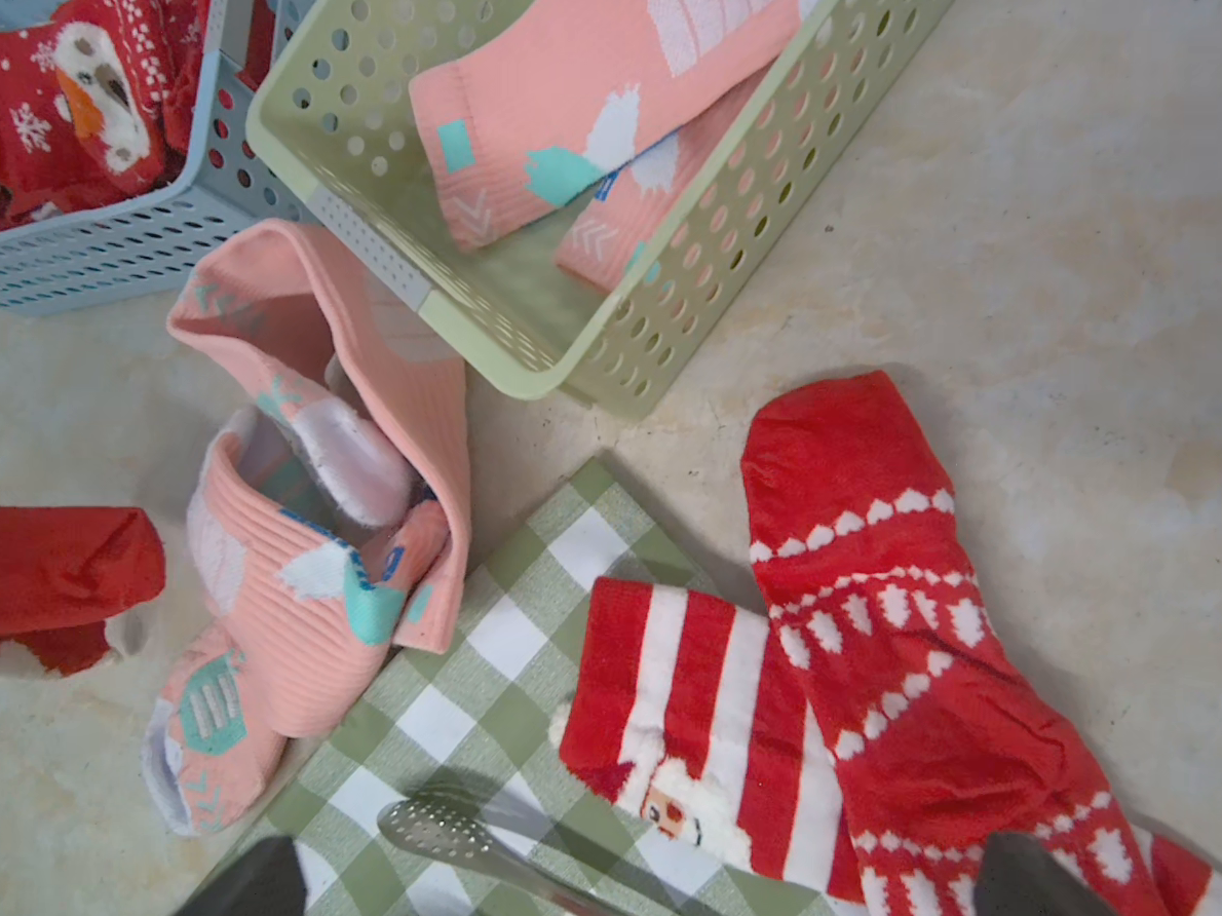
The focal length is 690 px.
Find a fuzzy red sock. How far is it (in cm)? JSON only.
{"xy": [25, 577], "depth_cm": 30.0}
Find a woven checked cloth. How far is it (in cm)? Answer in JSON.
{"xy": [449, 722], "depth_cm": 28.2}
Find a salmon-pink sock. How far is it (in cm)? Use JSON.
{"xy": [669, 12], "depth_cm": 27.0}
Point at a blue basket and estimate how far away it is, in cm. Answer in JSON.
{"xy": [114, 252], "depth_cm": 37.5}
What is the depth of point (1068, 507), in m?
0.23
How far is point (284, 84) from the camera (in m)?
0.30
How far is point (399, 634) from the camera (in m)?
0.27
